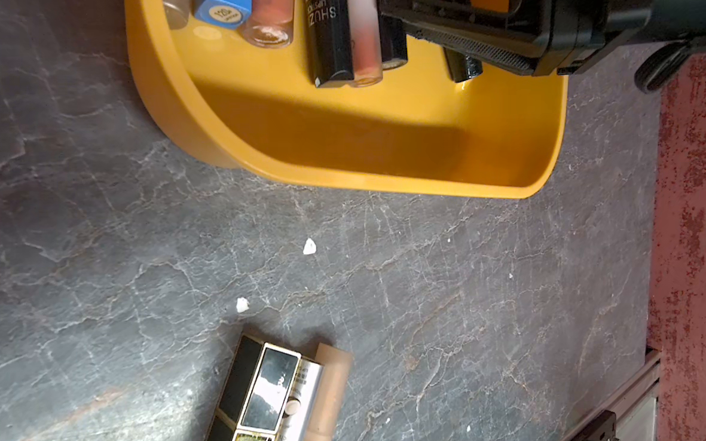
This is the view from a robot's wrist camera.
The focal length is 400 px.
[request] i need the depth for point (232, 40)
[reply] 18.4 centimetres.
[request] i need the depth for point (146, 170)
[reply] 16.2 centimetres.
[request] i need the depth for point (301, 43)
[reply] 21.1 centimetres.
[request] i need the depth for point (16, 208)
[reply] 13.1 centimetres.
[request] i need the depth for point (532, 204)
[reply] 39.2 centimetres.
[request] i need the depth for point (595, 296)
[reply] 50.0 centimetres.
